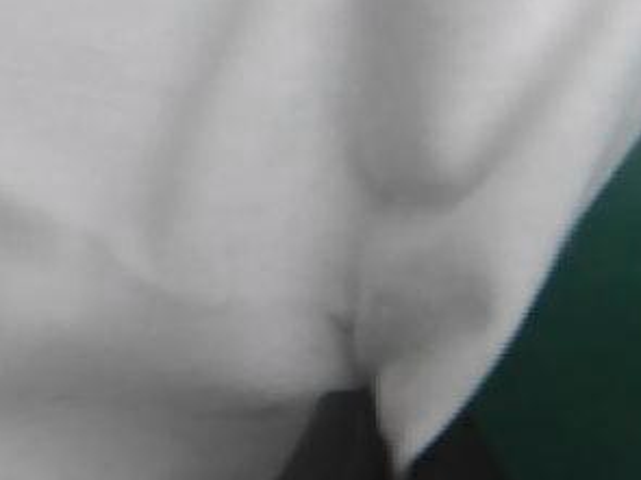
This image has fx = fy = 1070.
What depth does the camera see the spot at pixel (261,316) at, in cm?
11.4 centimeters

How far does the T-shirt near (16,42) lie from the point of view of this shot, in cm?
11.0 centimeters

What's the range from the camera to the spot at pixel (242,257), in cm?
11.2 centimeters

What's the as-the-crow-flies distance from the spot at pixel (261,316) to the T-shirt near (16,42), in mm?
37 millimeters

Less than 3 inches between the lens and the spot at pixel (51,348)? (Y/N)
N

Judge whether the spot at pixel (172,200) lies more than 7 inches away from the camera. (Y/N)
N

